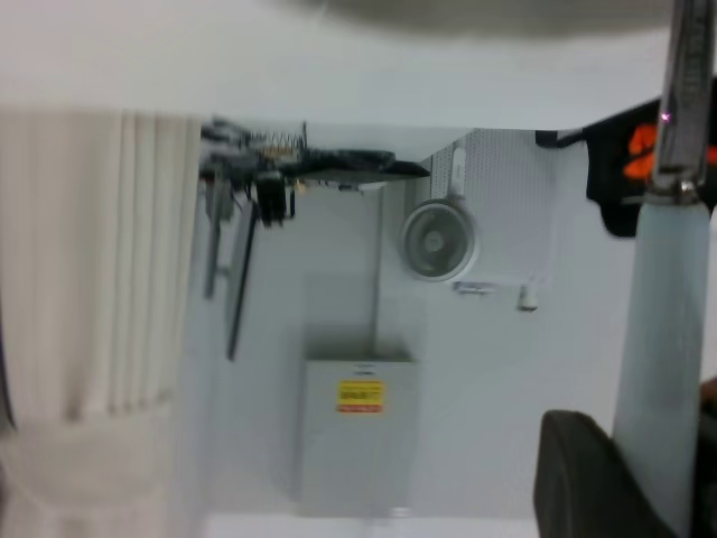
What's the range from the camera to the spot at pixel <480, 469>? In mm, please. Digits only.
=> 3212
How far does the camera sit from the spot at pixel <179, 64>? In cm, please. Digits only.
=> 48.0
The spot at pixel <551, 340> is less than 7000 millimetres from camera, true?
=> yes
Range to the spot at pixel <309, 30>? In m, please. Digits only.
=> 0.395
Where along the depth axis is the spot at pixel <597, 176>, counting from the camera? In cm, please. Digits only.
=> 250.2
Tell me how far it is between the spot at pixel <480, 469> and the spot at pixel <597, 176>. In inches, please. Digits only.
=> 58.5
